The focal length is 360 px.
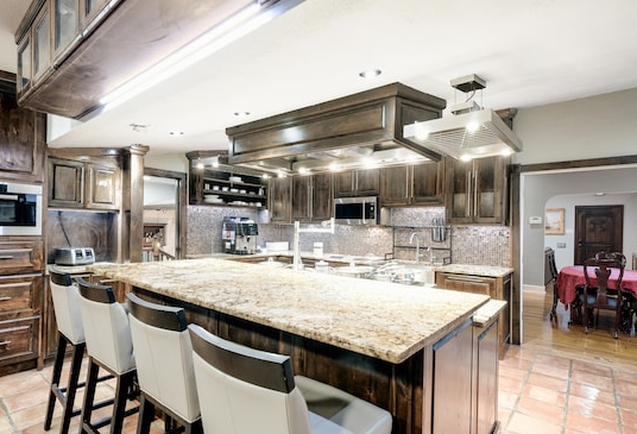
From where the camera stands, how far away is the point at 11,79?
317 cm

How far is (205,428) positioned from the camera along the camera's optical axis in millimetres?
1147

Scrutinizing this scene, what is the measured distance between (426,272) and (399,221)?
1.28 m

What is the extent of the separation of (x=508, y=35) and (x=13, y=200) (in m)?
4.02

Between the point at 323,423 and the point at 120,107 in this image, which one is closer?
the point at 323,423

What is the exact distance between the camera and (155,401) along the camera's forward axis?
1488mm

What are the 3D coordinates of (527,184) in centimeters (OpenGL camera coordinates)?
(425, 65, -732)

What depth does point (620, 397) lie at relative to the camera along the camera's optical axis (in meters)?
2.80

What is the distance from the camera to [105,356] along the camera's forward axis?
1.79 meters

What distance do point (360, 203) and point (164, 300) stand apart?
3261 millimetres

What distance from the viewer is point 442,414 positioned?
4.57 feet

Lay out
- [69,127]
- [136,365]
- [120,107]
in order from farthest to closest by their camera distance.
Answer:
[69,127], [120,107], [136,365]

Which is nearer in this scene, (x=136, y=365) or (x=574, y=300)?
(x=136, y=365)

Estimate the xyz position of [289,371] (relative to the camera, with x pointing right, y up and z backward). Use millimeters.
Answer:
(-71, -378, -865)

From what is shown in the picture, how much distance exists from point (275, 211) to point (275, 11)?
4843mm

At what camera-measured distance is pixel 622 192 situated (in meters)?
6.80

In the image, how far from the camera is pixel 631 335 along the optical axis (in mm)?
4360

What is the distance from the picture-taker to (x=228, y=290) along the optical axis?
6.01 feet

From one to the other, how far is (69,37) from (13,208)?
232 cm

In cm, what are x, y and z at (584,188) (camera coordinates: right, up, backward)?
(530, 56, -717)

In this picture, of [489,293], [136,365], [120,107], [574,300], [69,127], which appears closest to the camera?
[136,365]

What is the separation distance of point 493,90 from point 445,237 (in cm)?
223

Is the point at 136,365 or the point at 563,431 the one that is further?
the point at 563,431
